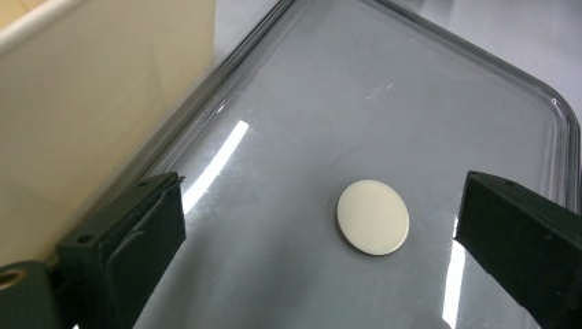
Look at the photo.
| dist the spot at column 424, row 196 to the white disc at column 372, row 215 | 0.035 meters |
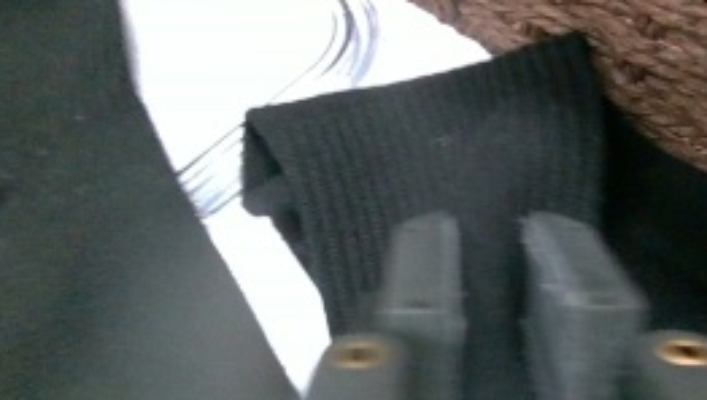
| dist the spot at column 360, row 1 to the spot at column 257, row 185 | 0.084 meters |
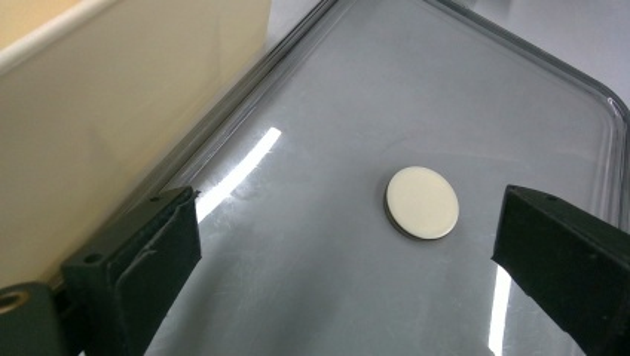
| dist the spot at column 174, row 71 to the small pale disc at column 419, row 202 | 0.113 meters |
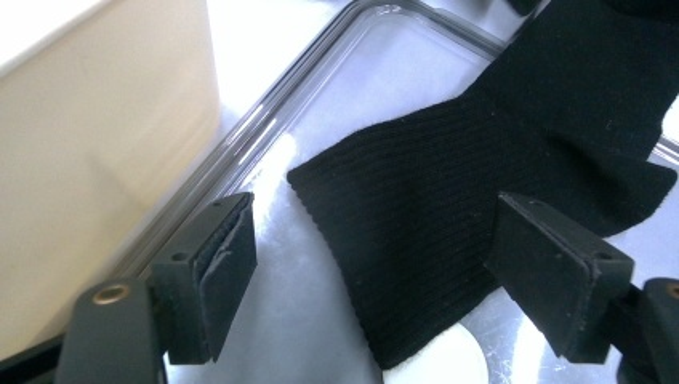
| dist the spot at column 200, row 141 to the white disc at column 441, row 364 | 0.112 meters |
